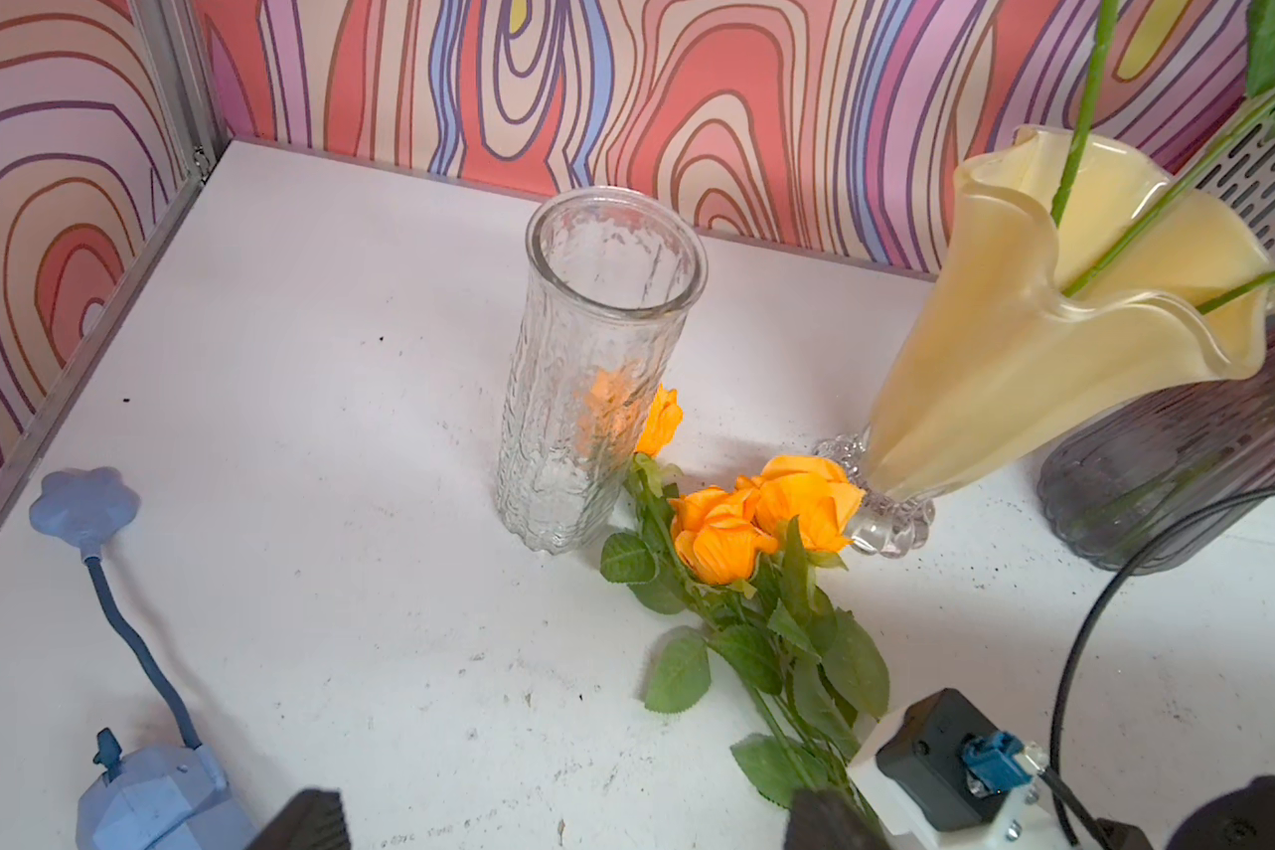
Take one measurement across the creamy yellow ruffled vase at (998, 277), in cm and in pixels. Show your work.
Physical span ≈ 12.1 cm
Edge pixels: (954, 190), (1075, 427)
Apparent span = √((1075 - 954)² + (427 - 190)²) = 266 px
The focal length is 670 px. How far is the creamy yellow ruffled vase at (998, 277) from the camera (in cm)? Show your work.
Distance = focal length × physical span / apparent span = 670 × 12.1 / 266 = 30.5 cm
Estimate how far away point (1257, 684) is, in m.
0.444
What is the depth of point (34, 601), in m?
0.353
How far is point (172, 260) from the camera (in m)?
0.494
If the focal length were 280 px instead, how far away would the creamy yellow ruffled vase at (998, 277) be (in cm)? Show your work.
Distance = focal length × physical span / apparent span = 280 × 12.1 / 266 = 12.7 cm
